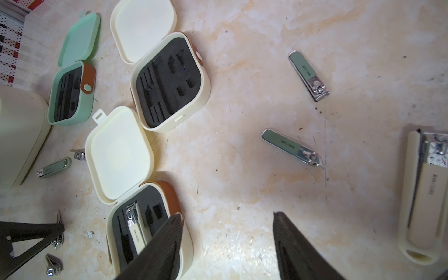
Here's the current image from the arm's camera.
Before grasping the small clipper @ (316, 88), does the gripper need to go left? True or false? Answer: false
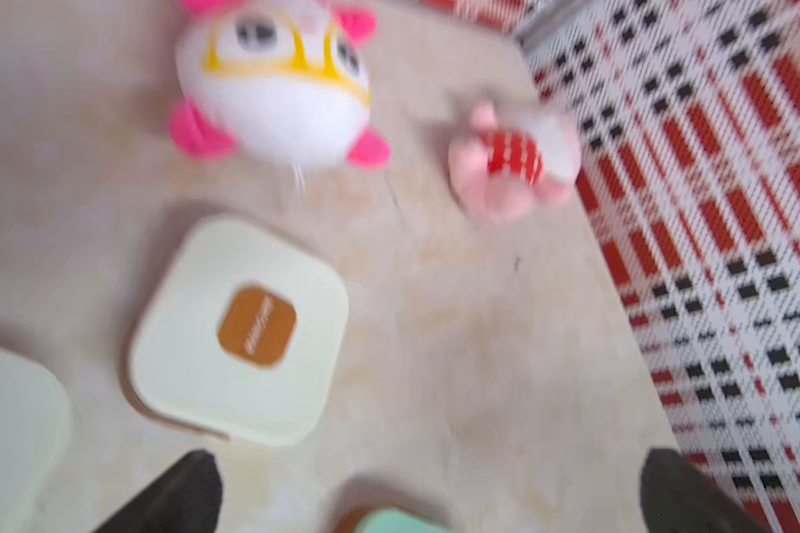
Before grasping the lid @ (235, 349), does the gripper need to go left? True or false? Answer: true
